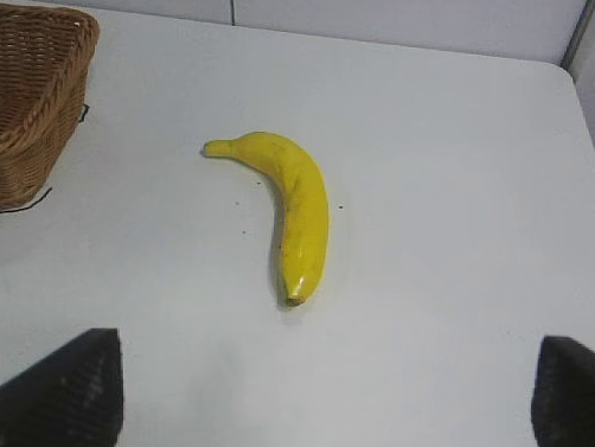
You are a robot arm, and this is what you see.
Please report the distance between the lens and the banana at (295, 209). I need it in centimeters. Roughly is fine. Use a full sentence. From the viewpoint of this photo, the banana at (295, 209) is 46 cm away.
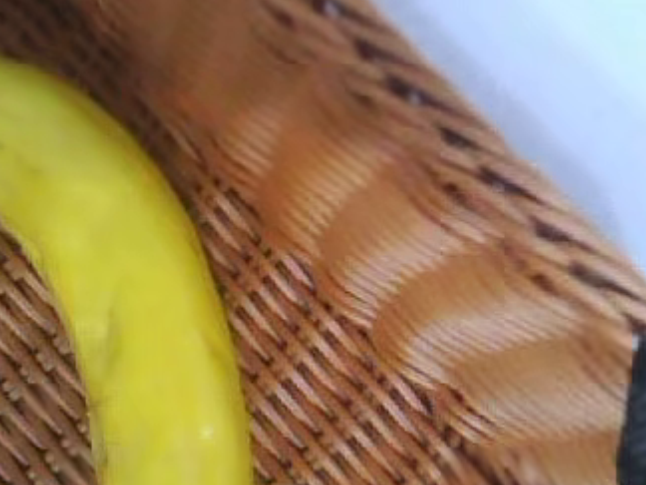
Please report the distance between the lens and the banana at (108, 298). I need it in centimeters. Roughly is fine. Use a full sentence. From the viewpoint of this photo, the banana at (108, 298) is 21 cm away.
